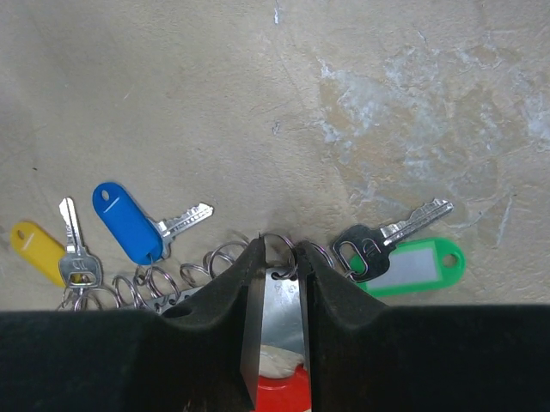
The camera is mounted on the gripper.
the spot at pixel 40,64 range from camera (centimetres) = 16.4
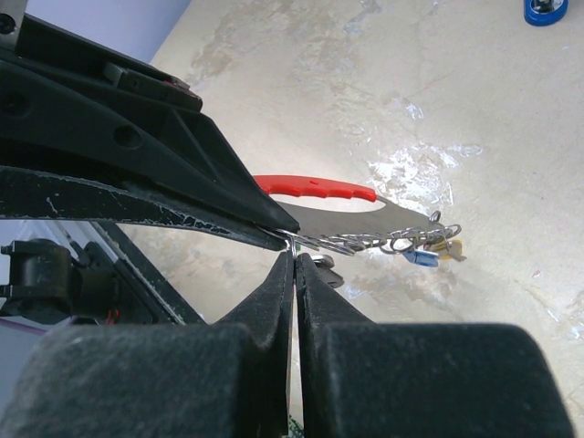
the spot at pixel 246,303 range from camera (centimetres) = 9.4
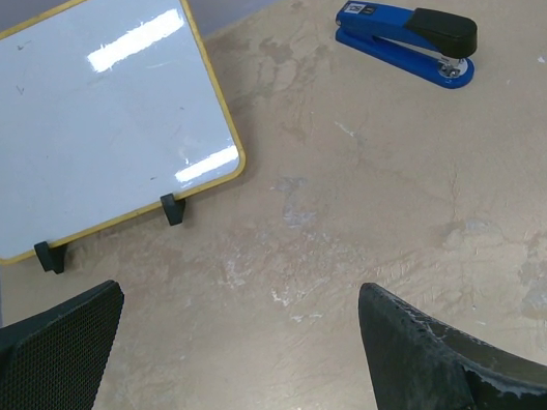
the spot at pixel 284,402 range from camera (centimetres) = 33.5
